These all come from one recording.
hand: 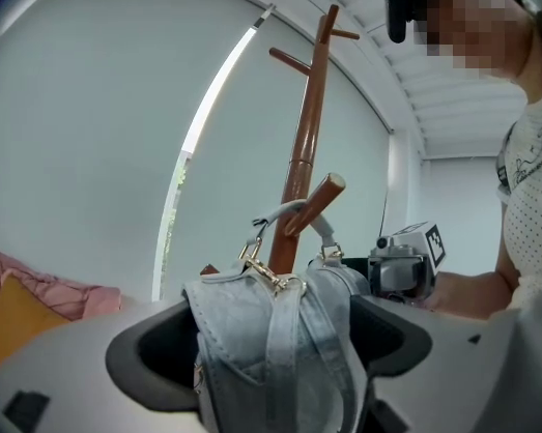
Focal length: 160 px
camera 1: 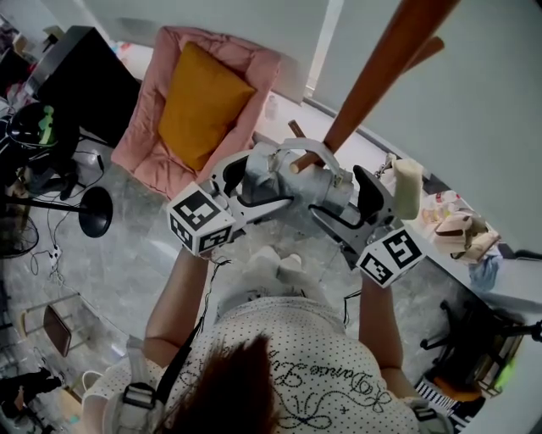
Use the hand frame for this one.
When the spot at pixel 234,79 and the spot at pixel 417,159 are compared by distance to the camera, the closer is the spot at pixel 234,79.
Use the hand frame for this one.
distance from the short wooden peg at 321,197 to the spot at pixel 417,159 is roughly two hundred forty-one centimetres
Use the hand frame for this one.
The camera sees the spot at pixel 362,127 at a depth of one hundred nine centimetres.
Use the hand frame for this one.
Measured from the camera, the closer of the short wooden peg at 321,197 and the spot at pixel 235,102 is the short wooden peg at 321,197.
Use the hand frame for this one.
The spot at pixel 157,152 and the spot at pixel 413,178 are two hundred fifteen centimetres apart.
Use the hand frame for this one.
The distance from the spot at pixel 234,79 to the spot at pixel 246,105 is fourteen centimetres.
